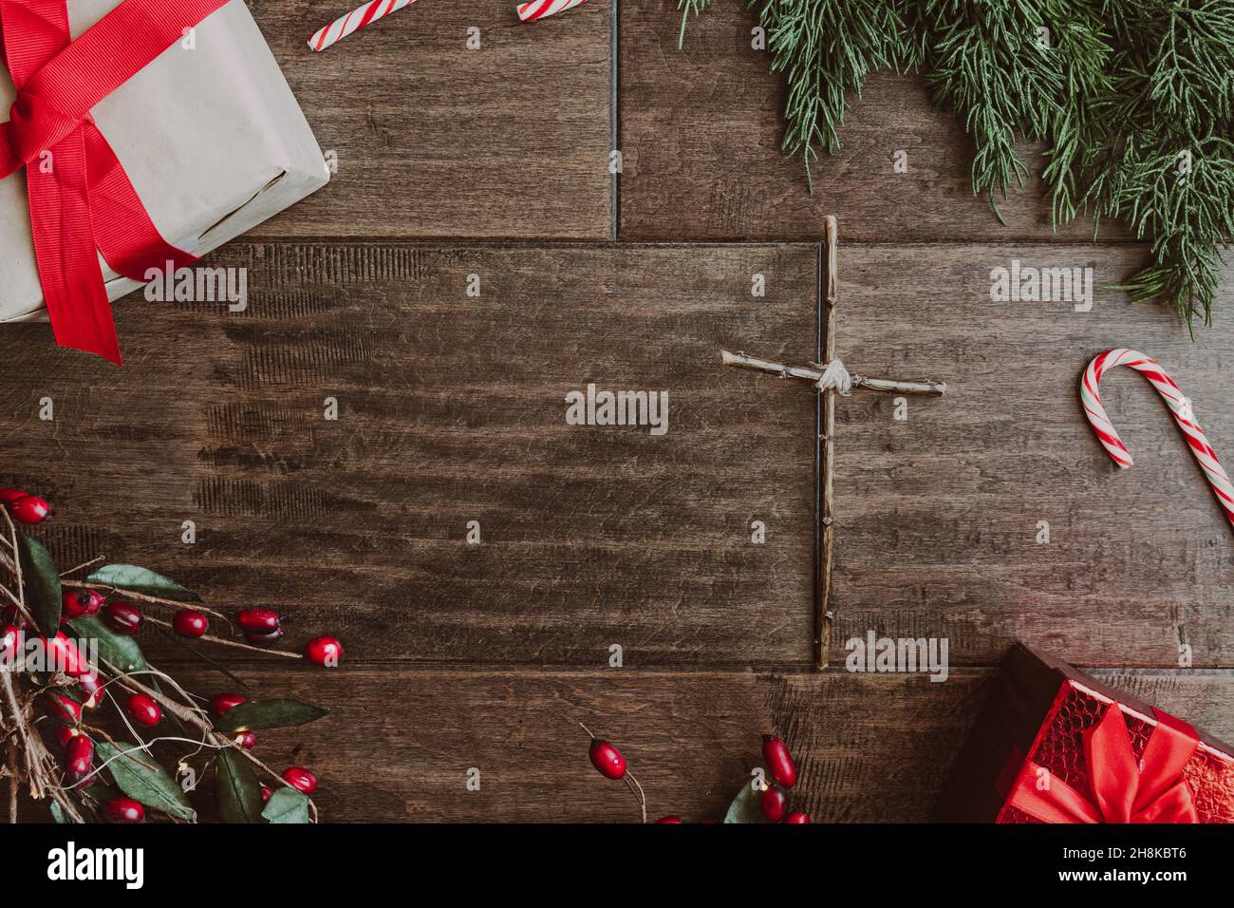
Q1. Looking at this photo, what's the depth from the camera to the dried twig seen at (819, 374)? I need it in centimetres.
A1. around 28.1 cm

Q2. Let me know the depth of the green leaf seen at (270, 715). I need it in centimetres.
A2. around 27.5 cm

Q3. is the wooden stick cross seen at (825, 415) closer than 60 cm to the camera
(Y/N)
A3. Y

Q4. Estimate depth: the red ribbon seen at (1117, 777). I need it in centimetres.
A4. around 24.2 cm

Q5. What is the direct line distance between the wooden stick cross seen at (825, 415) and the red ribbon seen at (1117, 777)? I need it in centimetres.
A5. around 13.3 cm

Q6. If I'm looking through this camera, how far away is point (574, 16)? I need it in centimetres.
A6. around 28.0 cm

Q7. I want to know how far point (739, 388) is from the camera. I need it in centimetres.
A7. around 28.4 cm

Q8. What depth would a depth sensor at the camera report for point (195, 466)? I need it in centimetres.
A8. around 28.6 cm

